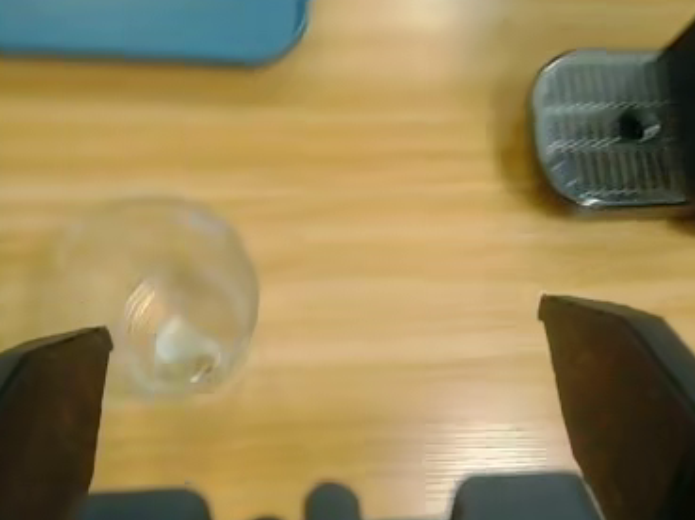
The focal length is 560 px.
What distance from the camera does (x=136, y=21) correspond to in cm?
31.4

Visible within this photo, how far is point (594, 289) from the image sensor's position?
309 millimetres

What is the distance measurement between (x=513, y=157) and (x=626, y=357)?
248 millimetres

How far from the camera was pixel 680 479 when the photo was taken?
0.074m

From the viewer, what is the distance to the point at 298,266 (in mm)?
289

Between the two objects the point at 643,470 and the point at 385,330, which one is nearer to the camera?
the point at 643,470

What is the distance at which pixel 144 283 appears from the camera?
274 mm

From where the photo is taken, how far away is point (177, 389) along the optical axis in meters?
0.261

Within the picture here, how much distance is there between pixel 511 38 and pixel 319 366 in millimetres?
215

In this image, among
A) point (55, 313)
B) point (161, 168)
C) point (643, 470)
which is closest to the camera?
point (643, 470)

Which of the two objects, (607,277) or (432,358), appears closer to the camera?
(432,358)

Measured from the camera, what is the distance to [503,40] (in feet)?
1.134

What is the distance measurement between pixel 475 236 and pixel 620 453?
22.5cm

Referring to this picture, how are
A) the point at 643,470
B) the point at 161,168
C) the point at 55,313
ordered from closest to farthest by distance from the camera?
the point at 643,470 → the point at 55,313 → the point at 161,168

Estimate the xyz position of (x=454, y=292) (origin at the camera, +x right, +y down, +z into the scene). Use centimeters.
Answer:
(5.6, 1.7, 29.7)

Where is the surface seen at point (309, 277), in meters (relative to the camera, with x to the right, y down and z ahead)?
(-0.019, 0.009, 0.288)

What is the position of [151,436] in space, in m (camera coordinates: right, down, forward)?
(-0.094, 0.083, 0.252)

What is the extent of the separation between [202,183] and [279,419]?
12.6 centimetres

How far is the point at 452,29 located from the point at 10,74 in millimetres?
235

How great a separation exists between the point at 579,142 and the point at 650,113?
43 millimetres

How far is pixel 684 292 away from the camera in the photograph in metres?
0.316

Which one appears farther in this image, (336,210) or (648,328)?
(336,210)

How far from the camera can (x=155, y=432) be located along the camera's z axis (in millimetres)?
253
